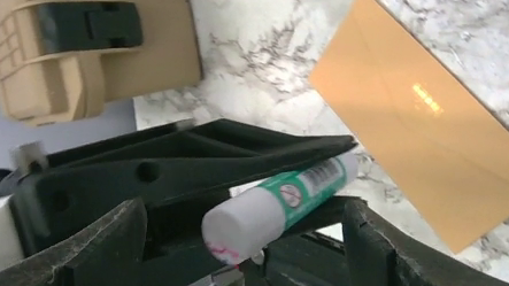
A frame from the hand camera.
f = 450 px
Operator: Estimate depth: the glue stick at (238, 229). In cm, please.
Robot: 14.3 cm
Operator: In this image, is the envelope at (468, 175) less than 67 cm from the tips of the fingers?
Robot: yep
